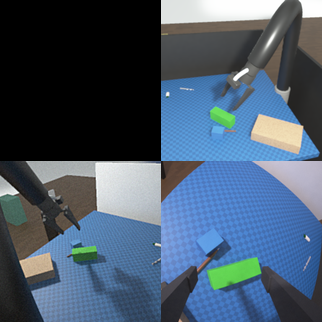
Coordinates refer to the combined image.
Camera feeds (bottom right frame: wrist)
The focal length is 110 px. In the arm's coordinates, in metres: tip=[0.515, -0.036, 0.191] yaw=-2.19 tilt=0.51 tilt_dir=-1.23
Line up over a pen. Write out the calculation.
Pen: pixel (206, 261)
Where the gripper would land: (214, 270)
Error right in the image ≈ -0.011 m
Error up in the image ≈ 0.019 m
Image right, in the arm's axes = (cos(yaw), sin(yaw)) = (cos(-2.19), sin(-2.19)) = (-0.580, -0.814)
Image up, in the arm's axes = (-sin(yaw), cos(yaw)) = (0.814, -0.580)
Move = error right × image right + error up × image up = -0.011 × (-0.580, -0.814) + 0.019 × (0.814, -0.580) = (0.022, -0.002) m
New position = tip + move = (0.515, -0.036) + (0.022, -0.002) = (0.537, -0.038) m
Length of the move = √(0.022² + (-0.002)²) = 0.022 m
Lined up to begin with (within 0.02 m)? 0.022 ≥ 0.02, so no
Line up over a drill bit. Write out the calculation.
Drill bit: pixel (307, 263)
Where the gripper would land: (214, 270)
Error right in the image ≈ 0.372 m
Error up in the image ≈ 0.004 m
Image right, in the arm's axes = (cos(yaw), sin(yaw)) = (cos(-2.19), sin(-2.19)) = (-0.580, -0.814)
Image up, in the arm's axes = (-sin(yaw), cos(yaw)) = (0.814, -0.580)
Move = error right × image right + error up × image up = 0.372 × (-0.580, -0.814) + 0.004 × (0.814, -0.580) = (-0.213, -0.305) m
New position = tip + move = (0.515, -0.036) + (-0.213, -0.305) = (0.302, -0.341) m
Length of the move = √((-0.213)² + (-0.305)²) = 0.372 m
Lined up to begin with (within 0.02 m)? 0.372 ≥ 0.02, so no
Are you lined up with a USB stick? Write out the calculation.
USB stick: pixel (306, 237)
Where the gripper would land: (214, 270)
Error right in the image ≈ 0.382 m
Error up in the image ≈ 0.109 m
Image right, in the arm's axes = (cos(yaw), sin(yaw)) = (cos(-2.19), sin(-2.19)) = (-0.580, -0.814)
Image up, in the arm's axes = (-sin(yaw), cos(yaw)) = (0.814, -0.580)
Move = error right × image right + error up × image up = 0.382 × (-0.580, -0.814) + 0.109 × (0.814, -0.580) = (-0.133, -0.374) m
New position = tip + move = (0.515, -0.036) + (-0.133, -0.374) = (0.382, -0.410) m
Length of the move = √((-0.133)² + (-0.374)²) = 0.397 m
Lined up (within 0.02 m)? 0.397 ≥ 0.02, so no
